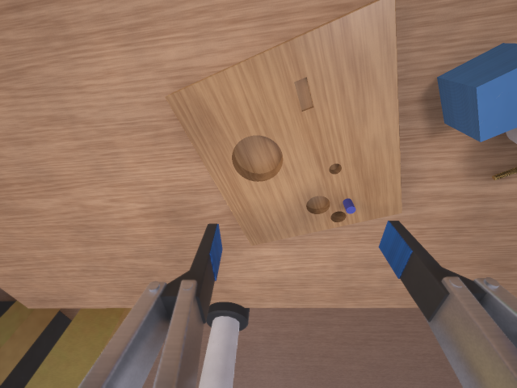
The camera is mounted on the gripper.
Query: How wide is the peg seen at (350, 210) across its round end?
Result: 0.4in
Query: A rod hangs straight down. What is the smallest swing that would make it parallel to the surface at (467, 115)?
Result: 0°
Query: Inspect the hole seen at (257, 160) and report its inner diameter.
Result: 2.1in
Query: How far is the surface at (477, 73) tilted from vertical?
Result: 0°
